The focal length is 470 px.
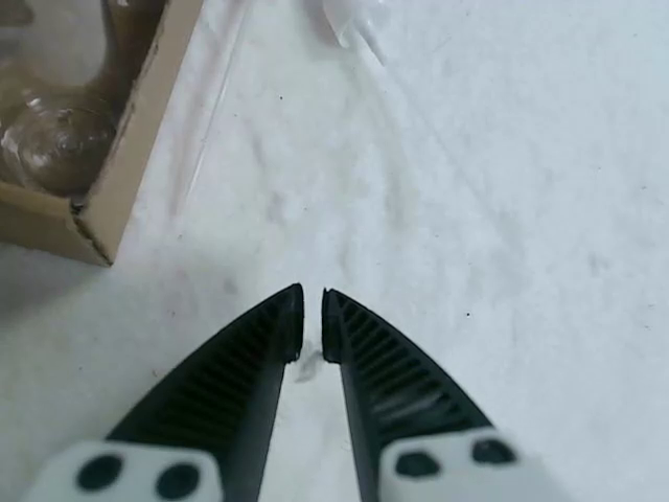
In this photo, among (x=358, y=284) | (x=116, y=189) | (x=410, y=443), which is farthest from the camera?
(x=358, y=284)

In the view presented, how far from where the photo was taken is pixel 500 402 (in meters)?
0.209

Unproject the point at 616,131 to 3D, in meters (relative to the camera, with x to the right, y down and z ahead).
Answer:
(0.159, -0.070, 0.276)

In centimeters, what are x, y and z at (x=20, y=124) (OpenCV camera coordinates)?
(-11.7, -4.6, 17.0)

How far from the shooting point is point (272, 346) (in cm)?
11.5

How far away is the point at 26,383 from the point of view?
16.0 cm

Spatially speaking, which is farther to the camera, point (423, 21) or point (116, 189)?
point (423, 21)

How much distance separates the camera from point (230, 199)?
196 millimetres

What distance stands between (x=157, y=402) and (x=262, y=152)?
0.134 m

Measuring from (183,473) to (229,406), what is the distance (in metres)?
0.020

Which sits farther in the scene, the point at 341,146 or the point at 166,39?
the point at 341,146

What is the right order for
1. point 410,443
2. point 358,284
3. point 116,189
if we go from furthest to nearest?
point 358,284 > point 116,189 > point 410,443

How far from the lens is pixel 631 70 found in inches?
11.62

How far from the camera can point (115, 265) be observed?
17.7 cm

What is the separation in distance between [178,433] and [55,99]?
0.148 m

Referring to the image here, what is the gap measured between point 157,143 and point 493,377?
6.95 inches

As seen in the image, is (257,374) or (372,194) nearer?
(257,374)

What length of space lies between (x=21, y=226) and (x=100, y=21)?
0.313ft

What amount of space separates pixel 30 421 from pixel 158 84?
0.122 m

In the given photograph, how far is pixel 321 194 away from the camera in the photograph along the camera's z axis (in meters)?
0.210

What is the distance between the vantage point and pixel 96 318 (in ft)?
0.559

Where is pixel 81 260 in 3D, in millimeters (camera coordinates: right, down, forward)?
(-94, 3, 169)

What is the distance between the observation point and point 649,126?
286 mm
